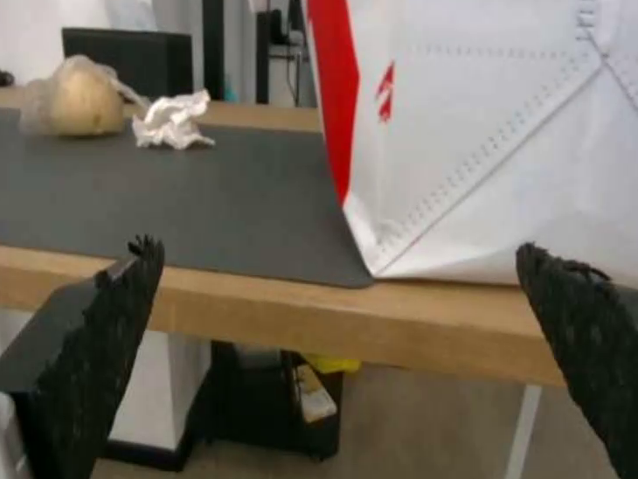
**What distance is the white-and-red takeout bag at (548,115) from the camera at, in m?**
Maybe 0.214 metres.

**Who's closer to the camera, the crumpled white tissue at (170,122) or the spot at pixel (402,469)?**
The crumpled white tissue at (170,122) is nearer the lens.

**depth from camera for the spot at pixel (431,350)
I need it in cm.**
Around 21.3 centimetres.

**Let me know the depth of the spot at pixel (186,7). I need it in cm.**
102.3 centimetres or so.

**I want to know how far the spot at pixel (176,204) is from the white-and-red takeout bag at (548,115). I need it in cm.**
That's roughly 25.8 centimetres.

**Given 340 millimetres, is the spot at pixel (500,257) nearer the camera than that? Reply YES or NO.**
YES.

